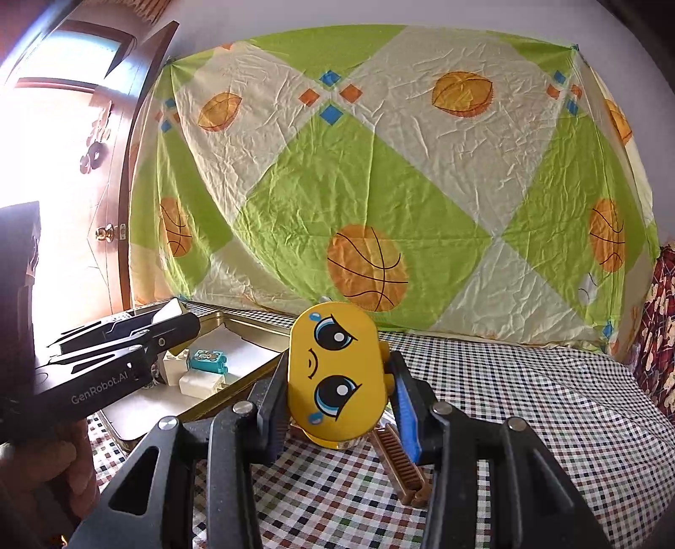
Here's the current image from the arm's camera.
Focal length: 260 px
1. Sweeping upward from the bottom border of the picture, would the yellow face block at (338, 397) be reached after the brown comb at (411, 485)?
yes
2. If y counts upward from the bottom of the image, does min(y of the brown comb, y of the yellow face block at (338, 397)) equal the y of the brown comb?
yes
